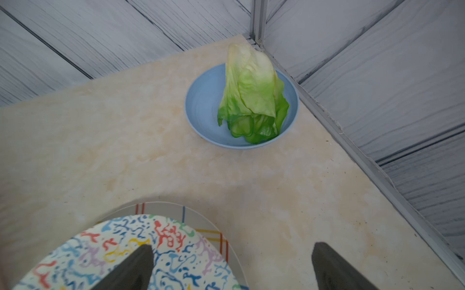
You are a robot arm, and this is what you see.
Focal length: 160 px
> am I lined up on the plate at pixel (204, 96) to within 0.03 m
no
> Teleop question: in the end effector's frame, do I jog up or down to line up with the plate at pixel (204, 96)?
up
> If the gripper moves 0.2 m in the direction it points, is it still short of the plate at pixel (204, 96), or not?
yes
